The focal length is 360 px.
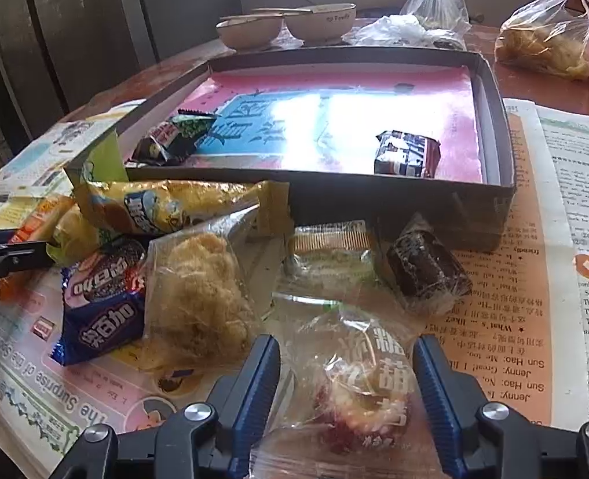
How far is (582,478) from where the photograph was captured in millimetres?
40

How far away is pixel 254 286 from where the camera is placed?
0.169 metres

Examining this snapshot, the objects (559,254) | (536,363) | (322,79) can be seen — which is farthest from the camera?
(322,79)

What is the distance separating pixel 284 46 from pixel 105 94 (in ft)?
1.228

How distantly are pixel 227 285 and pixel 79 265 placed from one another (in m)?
0.106

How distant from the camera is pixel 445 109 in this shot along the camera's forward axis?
25.4 cm

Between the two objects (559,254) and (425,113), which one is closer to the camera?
(559,254)

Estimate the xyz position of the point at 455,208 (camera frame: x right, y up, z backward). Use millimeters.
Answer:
(72, 14, -149)

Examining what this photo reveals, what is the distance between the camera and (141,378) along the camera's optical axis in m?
0.149

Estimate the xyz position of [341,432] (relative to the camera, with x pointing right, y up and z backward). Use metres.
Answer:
(0.011, -0.051, -0.083)

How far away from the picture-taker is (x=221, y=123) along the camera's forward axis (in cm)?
30.7

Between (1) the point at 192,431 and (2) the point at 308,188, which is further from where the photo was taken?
(2) the point at 308,188

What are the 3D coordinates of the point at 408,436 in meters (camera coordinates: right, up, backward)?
(0.030, -0.054, -0.083)

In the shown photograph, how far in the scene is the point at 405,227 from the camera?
164mm

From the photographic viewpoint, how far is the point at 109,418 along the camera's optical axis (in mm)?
135

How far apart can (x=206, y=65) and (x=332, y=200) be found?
324mm

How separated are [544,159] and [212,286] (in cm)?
23.6

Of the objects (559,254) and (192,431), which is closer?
(192,431)

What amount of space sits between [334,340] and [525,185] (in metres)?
0.174

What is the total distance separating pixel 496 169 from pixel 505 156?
20mm

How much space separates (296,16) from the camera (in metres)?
0.474

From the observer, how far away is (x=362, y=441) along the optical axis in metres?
0.082

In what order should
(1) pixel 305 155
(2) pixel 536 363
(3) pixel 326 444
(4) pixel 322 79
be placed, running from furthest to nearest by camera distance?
(4) pixel 322 79, (1) pixel 305 155, (2) pixel 536 363, (3) pixel 326 444
